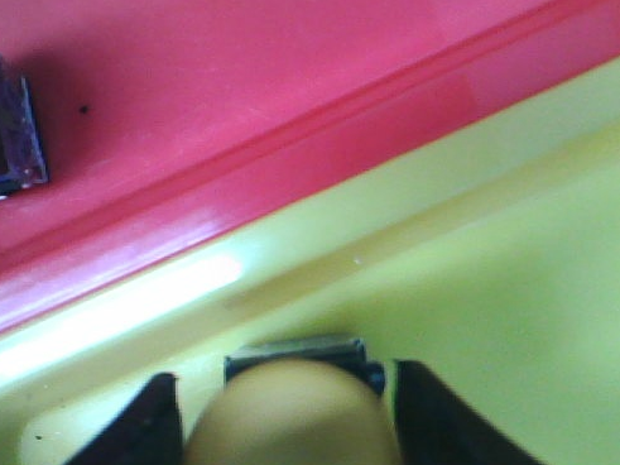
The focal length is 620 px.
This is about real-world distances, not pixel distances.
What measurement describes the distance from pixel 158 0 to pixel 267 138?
5.9 cm

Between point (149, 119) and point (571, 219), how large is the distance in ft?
0.430

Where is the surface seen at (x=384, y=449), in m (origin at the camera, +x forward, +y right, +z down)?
(0.109, 0.013, 0.038)

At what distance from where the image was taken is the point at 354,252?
6.89 inches

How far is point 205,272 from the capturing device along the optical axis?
0.516ft

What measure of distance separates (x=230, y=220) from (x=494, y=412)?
0.088 m

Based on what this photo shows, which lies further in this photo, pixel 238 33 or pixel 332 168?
pixel 238 33

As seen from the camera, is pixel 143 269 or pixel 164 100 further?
pixel 164 100

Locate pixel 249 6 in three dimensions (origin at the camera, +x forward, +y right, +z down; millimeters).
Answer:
(194, -19, -70)

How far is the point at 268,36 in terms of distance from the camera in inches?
7.61

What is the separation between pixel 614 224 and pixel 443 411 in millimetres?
110

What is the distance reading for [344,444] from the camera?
0.351 feet

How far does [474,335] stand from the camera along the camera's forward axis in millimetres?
186

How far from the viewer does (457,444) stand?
0.098 metres

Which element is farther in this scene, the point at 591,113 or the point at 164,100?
the point at 164,100

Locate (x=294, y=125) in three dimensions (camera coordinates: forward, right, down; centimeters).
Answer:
(17.9, -0.4, -3.1)

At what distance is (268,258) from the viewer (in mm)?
158

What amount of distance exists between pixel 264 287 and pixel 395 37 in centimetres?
8.7

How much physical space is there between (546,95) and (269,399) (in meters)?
0.102

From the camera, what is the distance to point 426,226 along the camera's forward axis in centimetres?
18.1

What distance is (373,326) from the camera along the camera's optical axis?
0.186m
